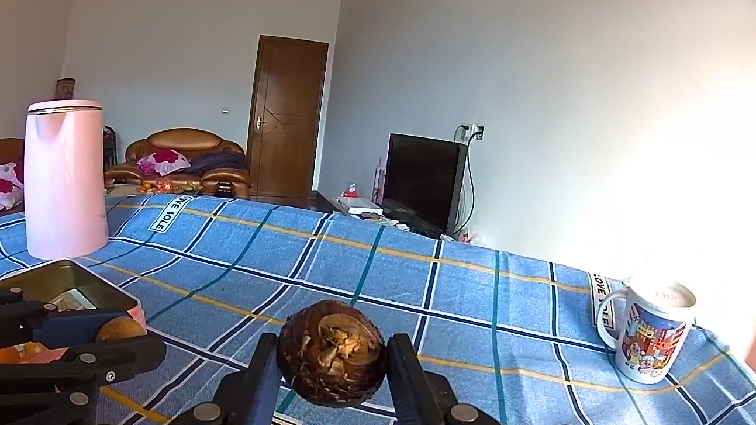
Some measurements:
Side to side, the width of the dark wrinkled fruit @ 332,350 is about 3.4 centimeters.
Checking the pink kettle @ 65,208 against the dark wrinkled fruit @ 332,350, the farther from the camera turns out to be the pink kettle.
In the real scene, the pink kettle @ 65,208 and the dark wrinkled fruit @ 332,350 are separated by 46.0 centimeters, point to point.
